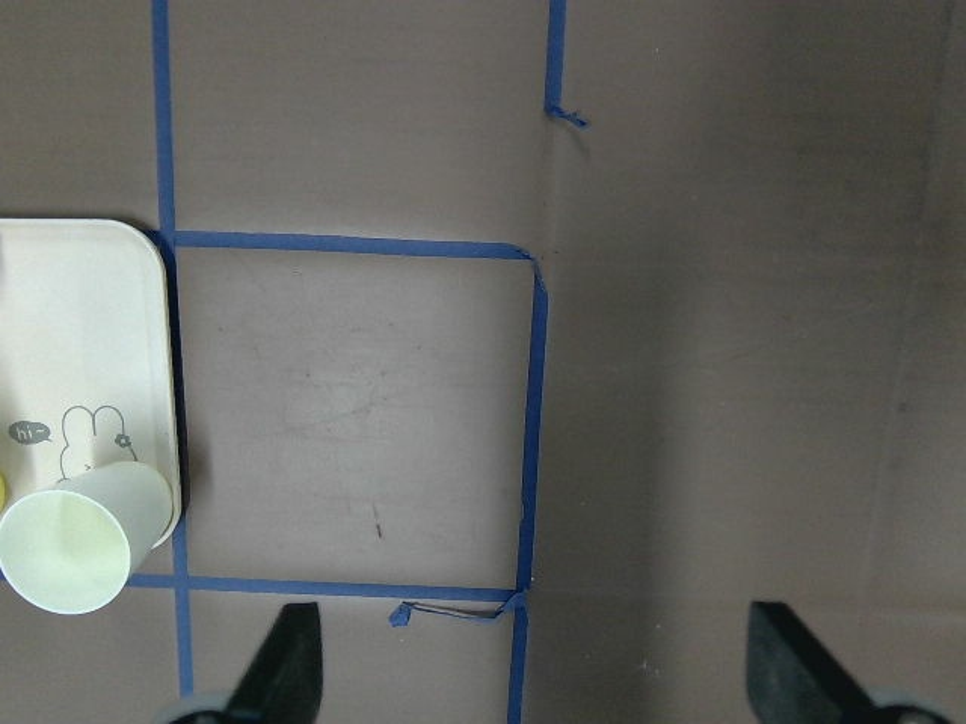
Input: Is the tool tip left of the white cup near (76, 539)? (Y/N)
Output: N.
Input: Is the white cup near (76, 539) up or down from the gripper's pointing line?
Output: Down.
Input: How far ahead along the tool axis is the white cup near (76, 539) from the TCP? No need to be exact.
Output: 28 cm.
